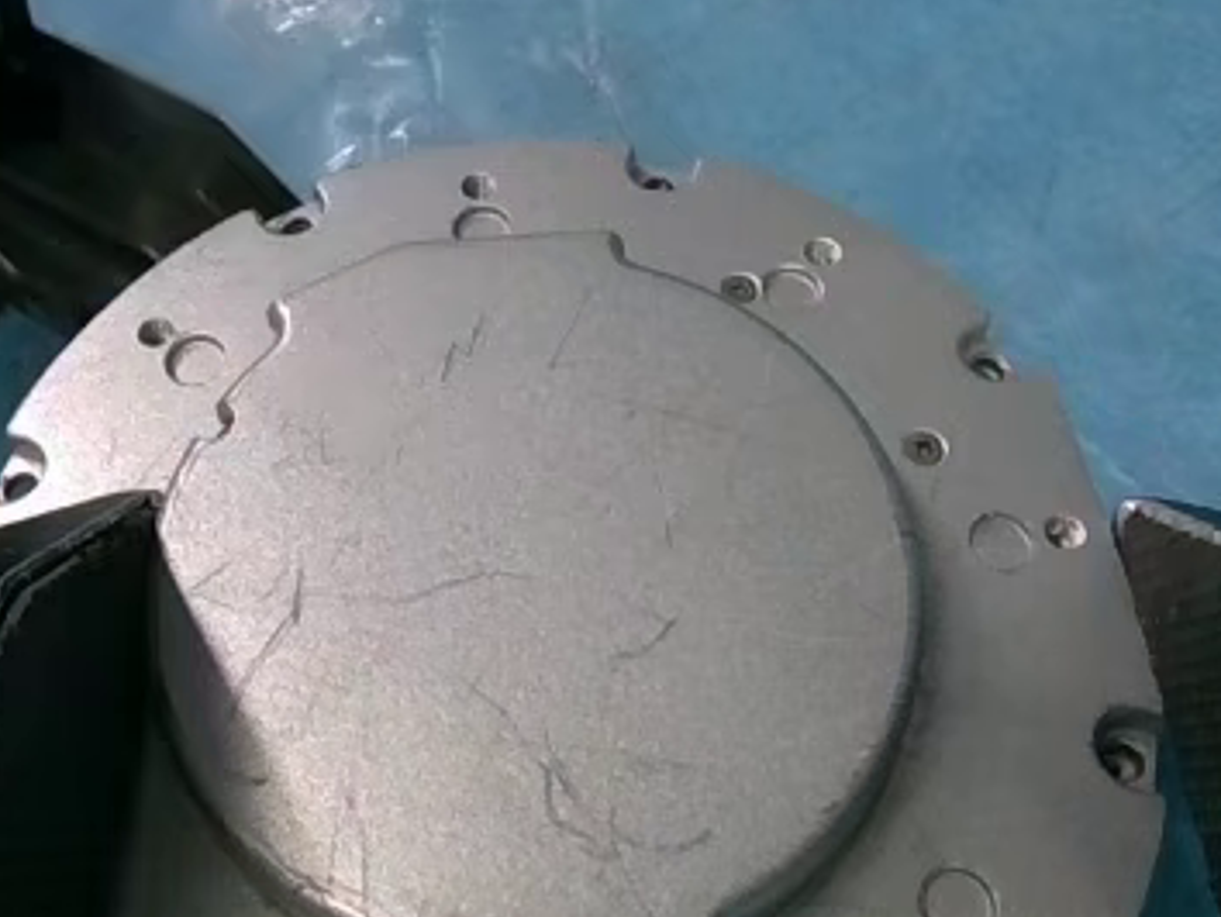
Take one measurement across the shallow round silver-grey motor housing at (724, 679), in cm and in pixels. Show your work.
Real span ≈ 6.8 cm
Edges: (146, 774), (1130, 613)
Apparent span = sqrt((1130 - 146)^2 + (774 - 613)^2) = 997 px
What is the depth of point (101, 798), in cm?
8.6
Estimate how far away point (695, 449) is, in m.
0.096
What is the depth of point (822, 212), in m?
0.113
